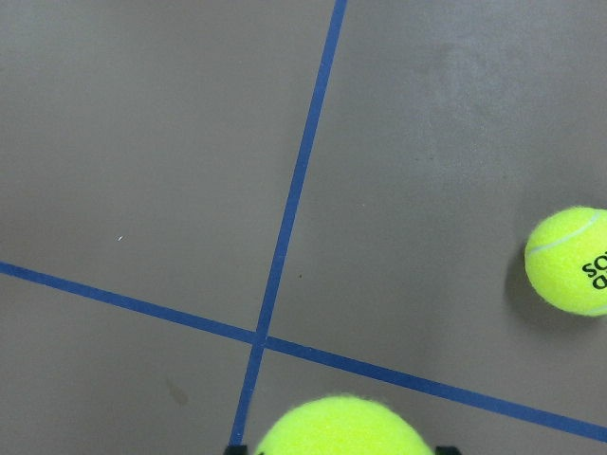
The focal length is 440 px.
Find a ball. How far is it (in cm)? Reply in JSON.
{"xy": [565, 250], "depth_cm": 26.5}
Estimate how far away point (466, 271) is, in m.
0.331
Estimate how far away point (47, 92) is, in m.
0.422
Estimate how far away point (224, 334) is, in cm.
36.2
